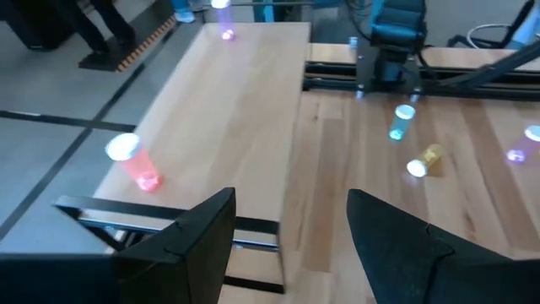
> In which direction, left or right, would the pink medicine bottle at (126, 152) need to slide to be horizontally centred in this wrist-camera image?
right
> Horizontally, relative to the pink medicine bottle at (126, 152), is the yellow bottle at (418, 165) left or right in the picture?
right
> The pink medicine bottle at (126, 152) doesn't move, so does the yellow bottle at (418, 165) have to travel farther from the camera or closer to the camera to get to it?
closer
